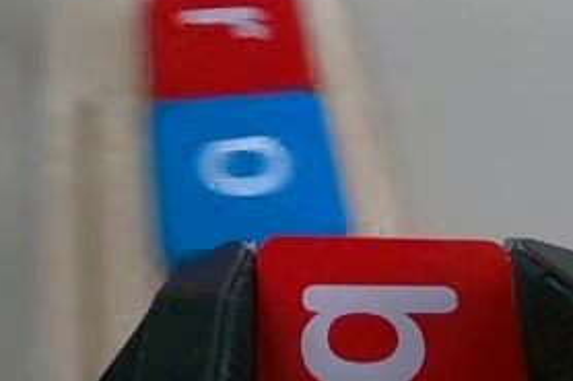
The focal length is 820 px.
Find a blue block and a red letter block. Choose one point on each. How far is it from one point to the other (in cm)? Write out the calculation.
Blue block: at (242, 161), depth ≈ 14.0 cm
Red letter block: at (392, 379), depth ≈ 8.7 cm
Offset in the image plane ≈ 3.2 cm
Depth offset = 14.0 - 8.7 = 5.3 cm
Distance = √(offset in the image plane² + depth offset²) = √(3.2² + 5.3²) = 6.2 cm
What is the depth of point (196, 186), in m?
0.137
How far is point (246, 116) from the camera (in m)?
0.146
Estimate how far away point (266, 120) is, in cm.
14.6
